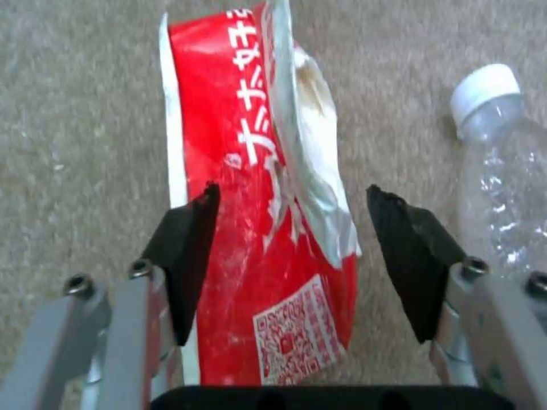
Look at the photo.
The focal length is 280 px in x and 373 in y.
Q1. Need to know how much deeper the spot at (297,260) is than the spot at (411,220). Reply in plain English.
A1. Something like 29mm.

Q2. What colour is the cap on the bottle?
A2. White

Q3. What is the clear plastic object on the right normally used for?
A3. It is a bottle, normally used for holding drinks or other liquids.

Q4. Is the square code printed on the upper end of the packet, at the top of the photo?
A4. No, the square code is printed near the packet's lower end, towards the bottom of the photo.

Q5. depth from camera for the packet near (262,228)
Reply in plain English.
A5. Its depth is about 128mm.

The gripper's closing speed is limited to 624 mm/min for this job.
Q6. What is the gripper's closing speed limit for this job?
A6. The closing speed limit is 624 mm/min.

